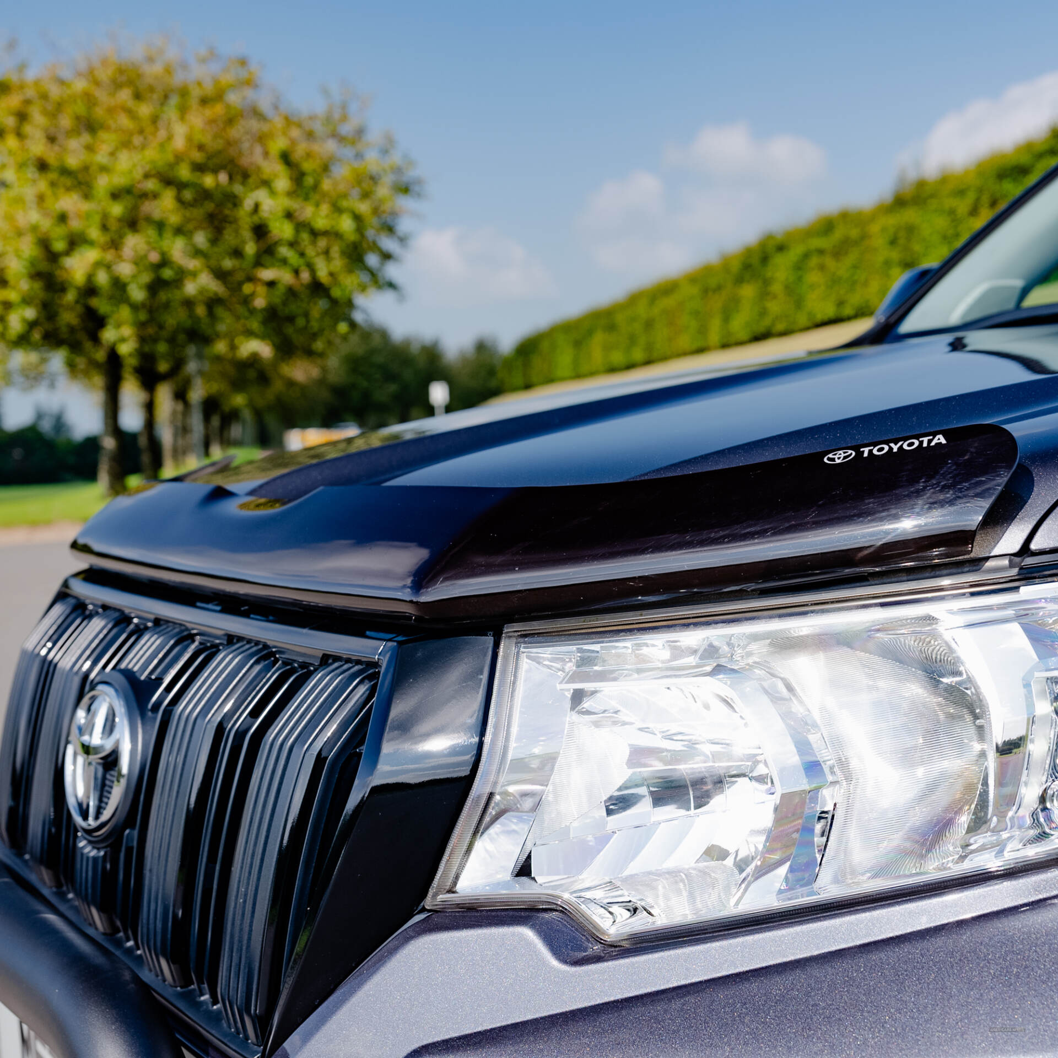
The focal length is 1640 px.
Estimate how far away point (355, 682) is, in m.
1.620
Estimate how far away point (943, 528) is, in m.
1.505
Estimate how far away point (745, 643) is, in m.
1.545
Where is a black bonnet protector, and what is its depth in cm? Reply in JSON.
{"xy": [569, 533], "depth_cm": 154.9}
